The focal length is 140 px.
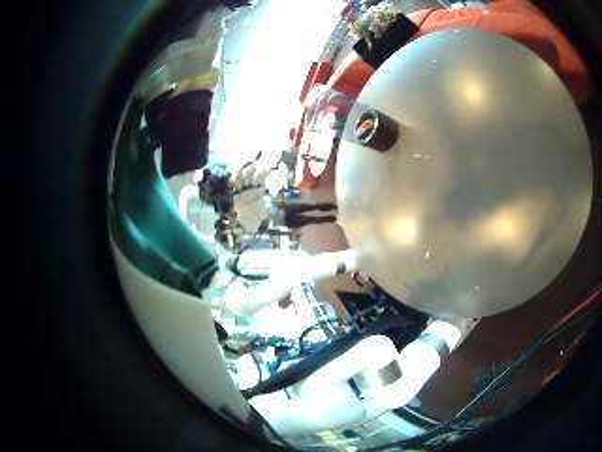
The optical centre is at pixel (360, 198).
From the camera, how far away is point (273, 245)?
4012 millimetres

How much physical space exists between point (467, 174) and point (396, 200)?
0.677ft

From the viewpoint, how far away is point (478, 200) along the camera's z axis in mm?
229

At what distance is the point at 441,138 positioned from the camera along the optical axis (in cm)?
29.6

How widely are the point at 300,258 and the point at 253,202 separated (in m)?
0.316

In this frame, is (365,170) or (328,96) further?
(365,170)

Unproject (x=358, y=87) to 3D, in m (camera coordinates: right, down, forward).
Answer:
(-0.036, -1.238, 1.312)

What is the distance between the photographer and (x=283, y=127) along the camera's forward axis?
408.6 centimetres

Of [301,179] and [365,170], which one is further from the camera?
[301,179]

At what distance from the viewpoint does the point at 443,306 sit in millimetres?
260

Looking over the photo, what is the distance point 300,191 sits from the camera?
452.4 centimetres

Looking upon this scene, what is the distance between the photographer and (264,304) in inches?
14.02

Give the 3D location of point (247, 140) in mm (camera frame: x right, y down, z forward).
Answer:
(-3654, -1878, 3510)

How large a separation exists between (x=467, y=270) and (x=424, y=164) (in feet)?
0.874

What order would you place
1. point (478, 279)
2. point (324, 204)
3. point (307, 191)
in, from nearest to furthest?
1. point (478, 279)
2. point (324, 204)
3. point (307, 191)

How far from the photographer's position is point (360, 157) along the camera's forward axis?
562 millimetres

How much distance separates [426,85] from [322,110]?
1.010 feet

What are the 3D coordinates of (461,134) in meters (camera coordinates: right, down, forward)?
(0.223, -0.143, 0.254)

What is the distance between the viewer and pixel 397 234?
1.298ft

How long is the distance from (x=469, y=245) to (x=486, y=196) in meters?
0.104

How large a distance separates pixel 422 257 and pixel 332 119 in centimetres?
39.9

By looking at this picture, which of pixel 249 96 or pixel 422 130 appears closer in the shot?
pixel 422 130

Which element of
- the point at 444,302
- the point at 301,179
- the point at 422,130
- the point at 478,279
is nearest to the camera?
the point at 478,279
